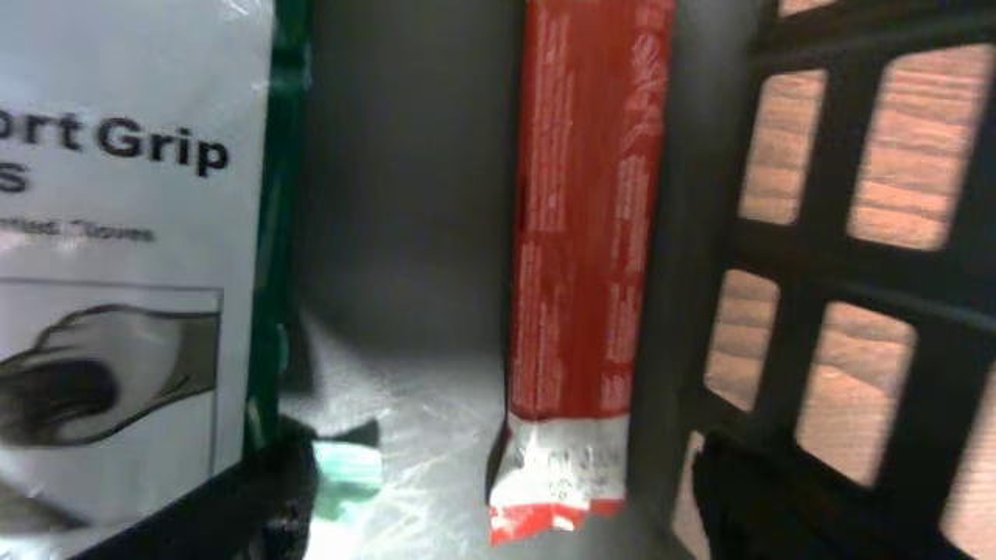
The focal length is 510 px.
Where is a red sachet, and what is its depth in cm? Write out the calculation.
Location: (579, 234)
Edges: (514, 266), (644, 277)
Size in the image = √((644 − 514)² + (277 − 266)²) = 130 px
True size ≈ 2.7 cm
Depth = focal length × true size / size in the image = 510 × 2.7 / 130 = 10.6 cm
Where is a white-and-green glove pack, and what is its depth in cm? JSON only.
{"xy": [126, 234], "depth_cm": 7.5}
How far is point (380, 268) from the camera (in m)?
0.10
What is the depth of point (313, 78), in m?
0.09
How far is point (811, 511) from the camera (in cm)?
6.4
